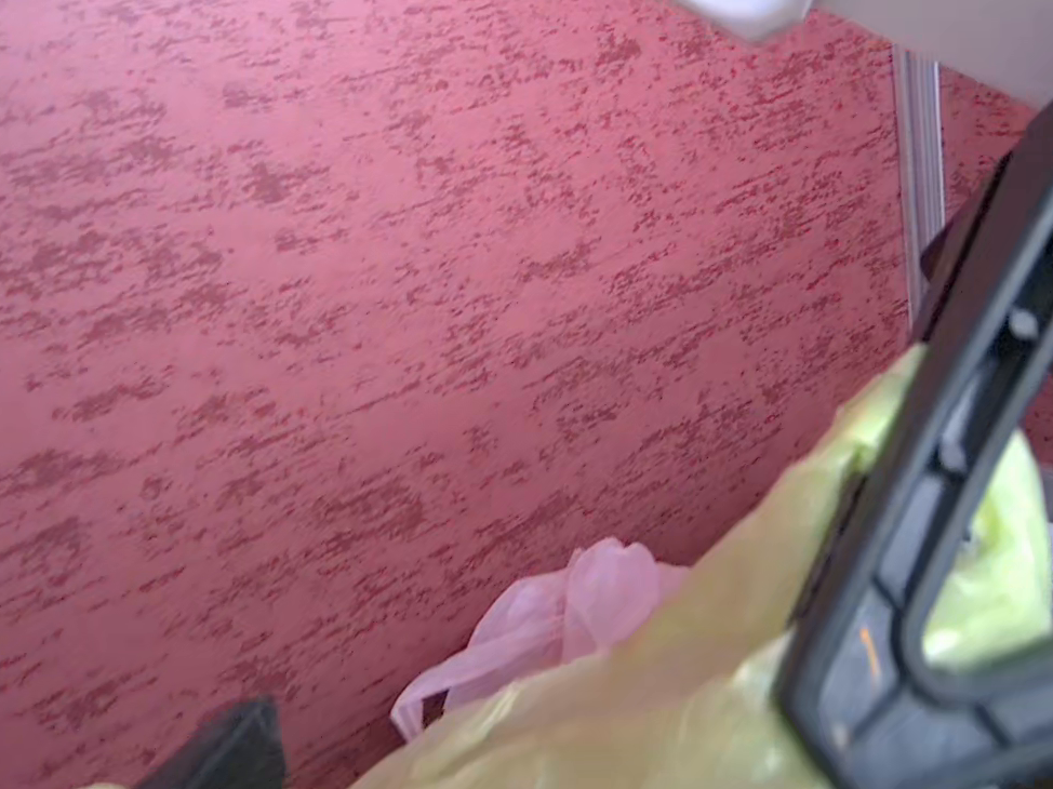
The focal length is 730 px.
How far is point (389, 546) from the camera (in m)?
0.559
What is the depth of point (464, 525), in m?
0.592
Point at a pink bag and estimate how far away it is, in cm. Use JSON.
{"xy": [555, 619], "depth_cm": 46.7}
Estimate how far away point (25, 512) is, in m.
0.428
